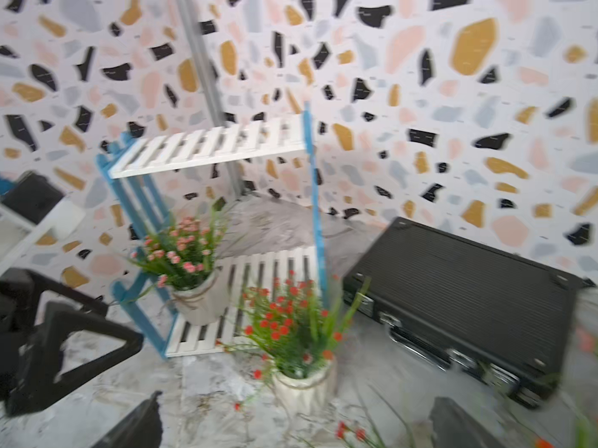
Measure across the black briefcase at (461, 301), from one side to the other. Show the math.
Real size ≈ 21.3 cm
Edge pixels: (438, 365), (482, 244)
Size in the image = √((482 − 438)² + (365 − 244)²) = 129 px
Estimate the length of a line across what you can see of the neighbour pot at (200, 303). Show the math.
Real size ≈ 8.6 cm
Edge pixels: (180, 312), (226, 288)
Size in the image = √((226 − 180)² + (312 − 288)²) = 52 px
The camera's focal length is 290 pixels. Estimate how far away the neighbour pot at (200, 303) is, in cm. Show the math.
Distance = focal length × real size ÷ size in the image = 290 × 8.6 ÷ 52 = 48.0 cm
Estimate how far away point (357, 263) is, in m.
0.506
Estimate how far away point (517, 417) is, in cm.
36.2
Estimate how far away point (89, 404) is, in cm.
45.6
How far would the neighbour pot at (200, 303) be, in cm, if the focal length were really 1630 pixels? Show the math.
Distance = focal length × real size ÷ size in the image = 1630 × 8.6 ÷ 52 = 269.6 cm
